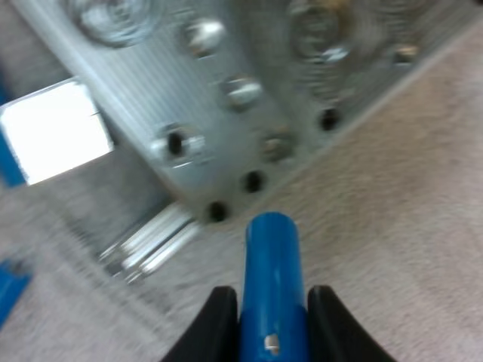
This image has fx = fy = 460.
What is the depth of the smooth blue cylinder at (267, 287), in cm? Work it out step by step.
True size ≈ 1.4 cm
Opposite edges: (244, 287), (303, 287)
Size in the image = 303 − 244 = 59 px
Depth = focal length × true size ÷ size in the image = 460 × 1.4 ÷ 59 = 10.9 cm
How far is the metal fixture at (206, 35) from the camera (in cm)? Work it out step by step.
True size ≈ 1.7 cm
Opposite edges: (187, 40), (224, 31)
Size in the image = √((224 − 187)² + (40 − 31)²) = 38 px
Depth = focal length × true size ÷ size in the image = 460 × 1.7 ÷ 38 = 20.6 cm
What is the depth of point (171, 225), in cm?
25.3
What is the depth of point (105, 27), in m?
0.20
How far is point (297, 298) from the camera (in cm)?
10.8
